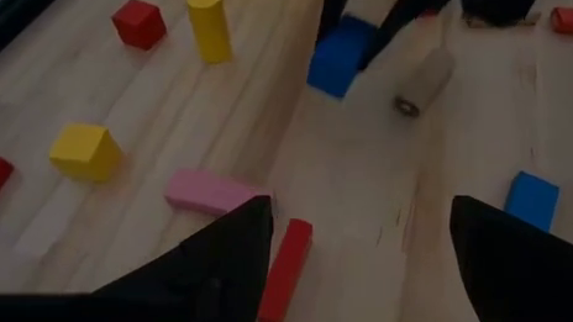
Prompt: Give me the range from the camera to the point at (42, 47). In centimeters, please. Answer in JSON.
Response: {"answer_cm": 38.7}

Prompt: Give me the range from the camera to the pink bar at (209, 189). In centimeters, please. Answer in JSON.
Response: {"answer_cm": 28.5}

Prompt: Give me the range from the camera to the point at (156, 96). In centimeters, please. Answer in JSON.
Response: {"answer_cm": 35.1}

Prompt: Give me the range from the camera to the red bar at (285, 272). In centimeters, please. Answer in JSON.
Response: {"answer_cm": 23.9}

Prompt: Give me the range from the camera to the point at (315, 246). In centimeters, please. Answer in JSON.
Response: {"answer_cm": 27.5}

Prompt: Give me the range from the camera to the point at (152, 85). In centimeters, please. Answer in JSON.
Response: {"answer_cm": 35.8}

